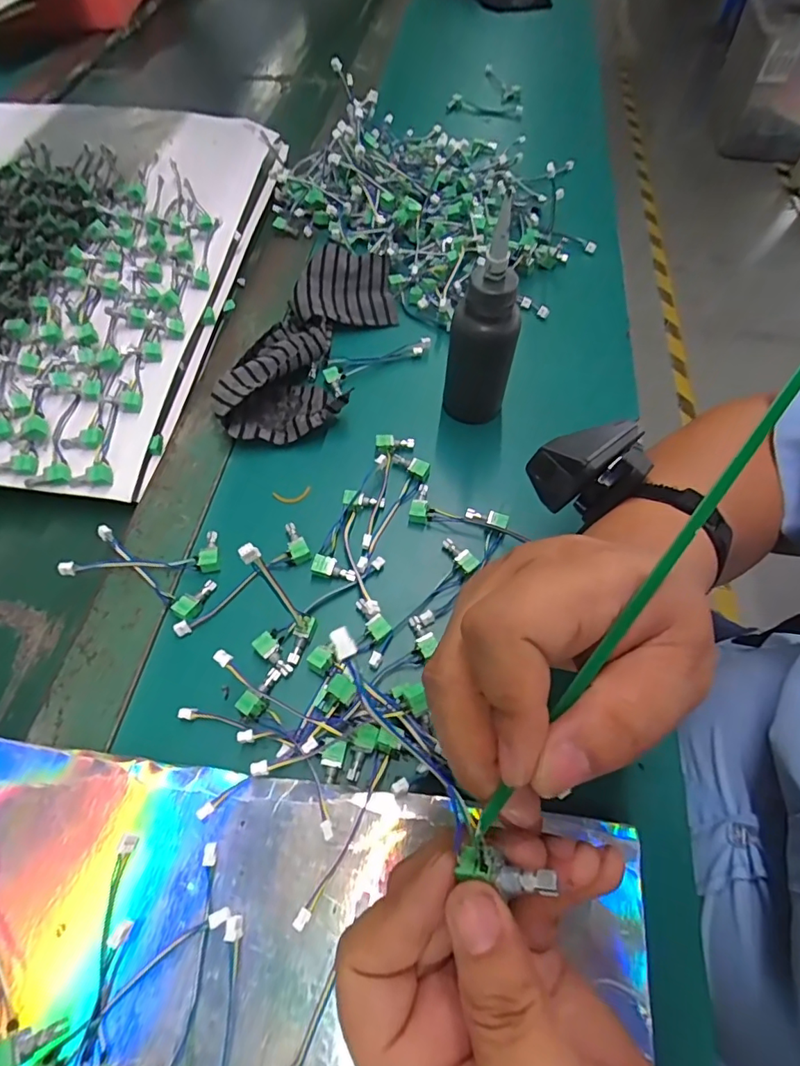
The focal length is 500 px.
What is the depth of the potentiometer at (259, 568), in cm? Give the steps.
Opposite edges: (172, 626), (313, 626)
Physical size ≈ 8.8 cm
Apparent size = 313 − 172 = 141 px
Depth = focal length × physical size ÷ apparent size = 500 × 8.8 ÷ 141 = 31.2 cm
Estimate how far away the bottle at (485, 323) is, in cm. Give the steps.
Opposite edges: (510, 196), (455, 420)
Physical size ≈ 15.3 cm
Apparent size = √((510 − 455)² + (420 − 196)²) = 231 px
Depth = focal length × physical size ÷ apparent size = 500 × 15.3 ÷ 231 = 33.1 cm
